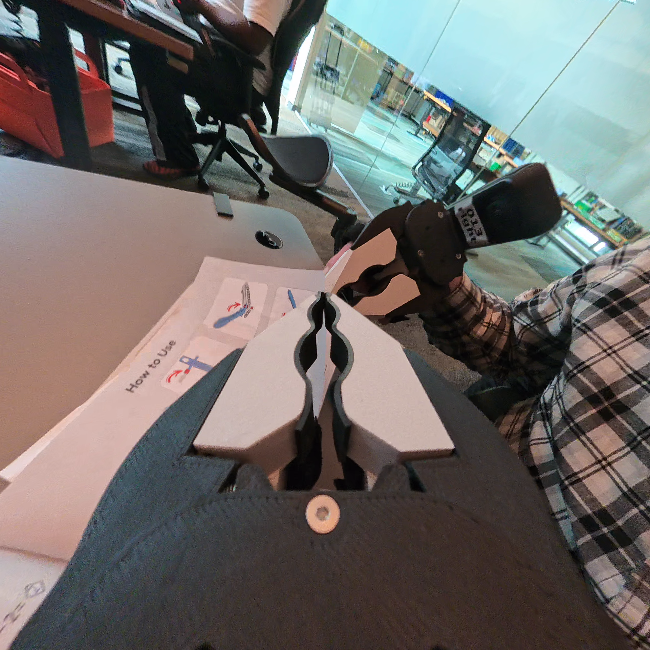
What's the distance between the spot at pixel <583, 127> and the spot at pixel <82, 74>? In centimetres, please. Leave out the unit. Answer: 239.9
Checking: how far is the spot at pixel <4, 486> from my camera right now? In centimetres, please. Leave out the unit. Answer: 12.8
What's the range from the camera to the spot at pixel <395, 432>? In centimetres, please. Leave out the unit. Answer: 6.8
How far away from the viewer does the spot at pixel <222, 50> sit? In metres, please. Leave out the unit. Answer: 1.188
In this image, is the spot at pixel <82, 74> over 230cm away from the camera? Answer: No.
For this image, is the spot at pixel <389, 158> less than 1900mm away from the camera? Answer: No.
